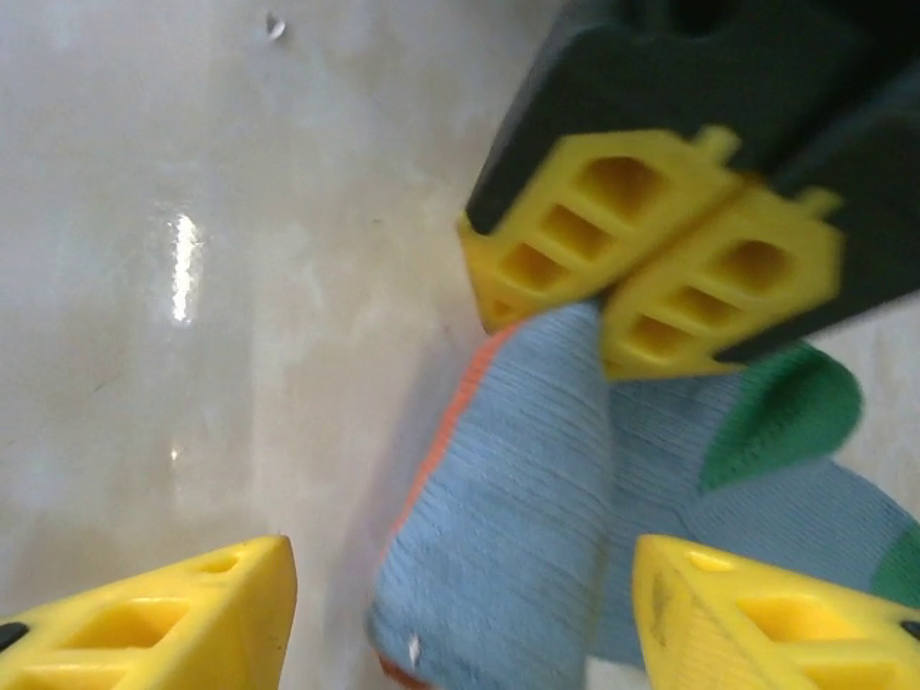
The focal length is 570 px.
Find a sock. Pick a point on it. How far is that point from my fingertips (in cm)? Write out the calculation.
Where the fingertips would meet: pixel (464, 564), depth ≈ 9.3 cm
Sock: pixel (490, 581), depth ≈ 8.7 cm
Ahead = object depth − fingertip depth = 8.7 − 9.3 = -0.6 cm
Right of the fingertips ≈ 0.4 cm
Down from the fingertips ≈ 0.0 cm
Total distance = √(ahead² + right² + down²) = √((-0.6)² + 0.4² + 0.0²) = 0.7 cm
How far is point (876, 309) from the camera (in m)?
0.071
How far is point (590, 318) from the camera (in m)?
0.095
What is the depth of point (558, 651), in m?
0.087
